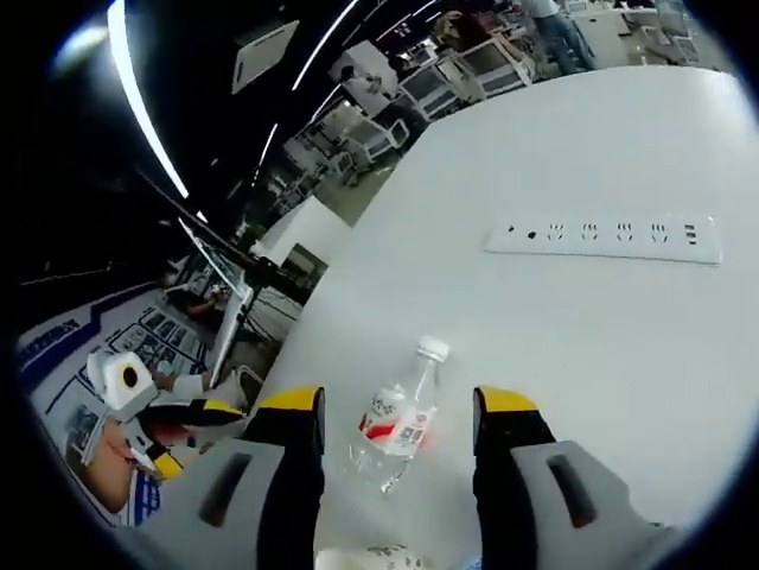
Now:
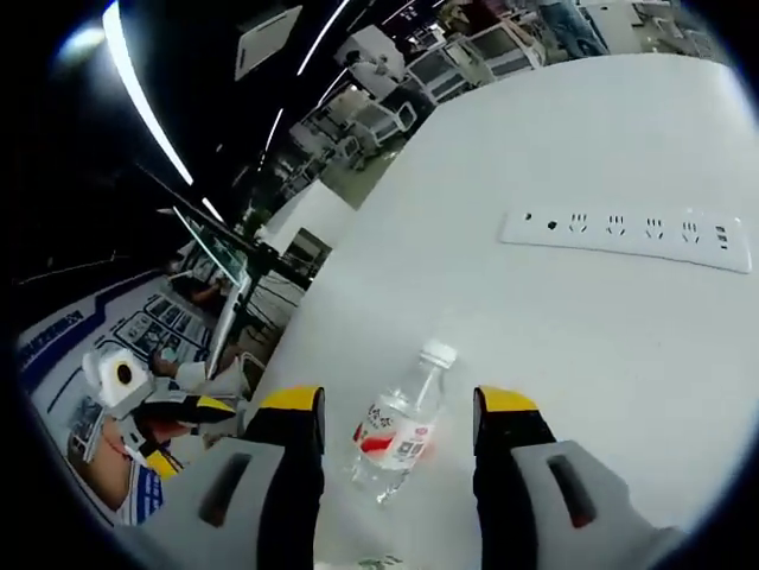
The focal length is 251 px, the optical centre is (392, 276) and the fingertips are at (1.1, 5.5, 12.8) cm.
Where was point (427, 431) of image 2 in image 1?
[426, 419]
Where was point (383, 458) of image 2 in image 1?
[387, 444]
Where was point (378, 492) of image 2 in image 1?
[382, 480]
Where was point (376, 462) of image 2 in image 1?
[380, 447]
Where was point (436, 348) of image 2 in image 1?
[431, 344]
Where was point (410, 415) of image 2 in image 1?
[410, 403]
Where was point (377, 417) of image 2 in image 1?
[381, 406]
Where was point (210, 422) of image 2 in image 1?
[217, 424]
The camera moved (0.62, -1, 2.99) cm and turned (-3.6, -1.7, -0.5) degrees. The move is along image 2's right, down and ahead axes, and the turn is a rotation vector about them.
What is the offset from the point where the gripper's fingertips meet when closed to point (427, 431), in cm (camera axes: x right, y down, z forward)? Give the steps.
In image 1: (426, 419)
Lens distortion: too large to triangulate
Estimated depth ≈ 17.1 cm
Right of the camera ≈ 2.8 cm
Down from the camera ≈ 12.3 cm
Offset = (right, down, depth) - fingertips = (2.8, 12.3, 17.1) - (1.1, 5.5, 12.8) = (1.7, 6.8, 4.3) cm
Would the fingertips close on that exact spot? no
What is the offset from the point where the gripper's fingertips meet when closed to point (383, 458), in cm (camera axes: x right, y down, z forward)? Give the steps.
In image 1: (387, 444)
Lens distortion: too large to triangulate
Estimated depth ≈ 15.6 cm
Right of the camera ≈ -0.7 cm
Down from the camera ≈ 14.0 cm
Offset = (right, down, depth) - fingertips = (-0.7, 14.0, 15.6) - (1.1, 5.5, 12.8) = (-1.8, 8.5, 2.8) cm
Would the fingertips close on that exact spot? no
